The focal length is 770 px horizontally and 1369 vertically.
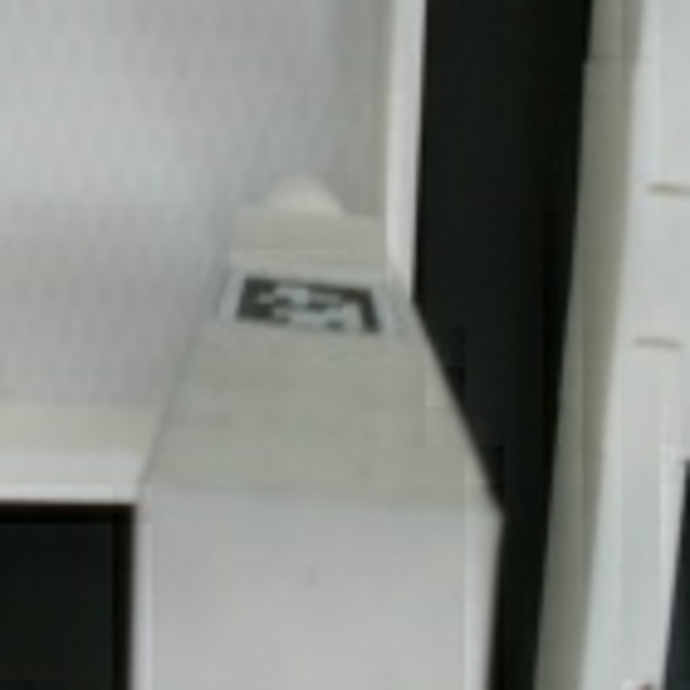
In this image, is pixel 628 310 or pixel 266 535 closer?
pixel 266 535

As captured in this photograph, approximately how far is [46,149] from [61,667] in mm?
81

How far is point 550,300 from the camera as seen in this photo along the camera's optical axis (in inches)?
8.29

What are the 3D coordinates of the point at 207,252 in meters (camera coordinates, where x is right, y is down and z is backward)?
(-0.036, -0.014, -0.201)

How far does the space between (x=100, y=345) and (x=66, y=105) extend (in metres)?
0.04

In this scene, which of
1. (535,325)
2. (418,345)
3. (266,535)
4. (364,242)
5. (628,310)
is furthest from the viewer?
(535,325)

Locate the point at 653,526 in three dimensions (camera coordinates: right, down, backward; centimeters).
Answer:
(7.4, 2.5, -18.9)

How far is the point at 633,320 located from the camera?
0.18 metres

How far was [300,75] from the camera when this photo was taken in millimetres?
198

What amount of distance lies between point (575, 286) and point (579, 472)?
0.092ft

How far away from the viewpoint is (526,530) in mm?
218

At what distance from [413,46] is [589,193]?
0.184ft

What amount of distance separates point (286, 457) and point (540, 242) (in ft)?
0.48

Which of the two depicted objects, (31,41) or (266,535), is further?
(31,41)

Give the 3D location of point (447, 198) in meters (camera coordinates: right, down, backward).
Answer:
(0.027, -0.022, -0.206)

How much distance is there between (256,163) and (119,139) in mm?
35

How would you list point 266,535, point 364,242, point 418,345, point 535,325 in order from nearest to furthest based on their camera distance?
point 266,535 < point 418,345 < point 364,242 < point 535,325

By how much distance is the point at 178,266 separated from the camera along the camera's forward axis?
0.660ft

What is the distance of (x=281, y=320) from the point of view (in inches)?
4.37

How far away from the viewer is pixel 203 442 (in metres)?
0.08

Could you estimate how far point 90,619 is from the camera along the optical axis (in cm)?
21.2

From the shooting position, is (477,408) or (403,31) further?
(477,408)

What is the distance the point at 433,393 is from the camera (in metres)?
0.09
